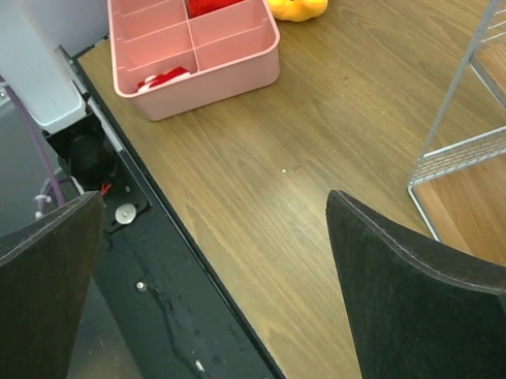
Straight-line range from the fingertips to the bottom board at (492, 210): 42.2 cm.
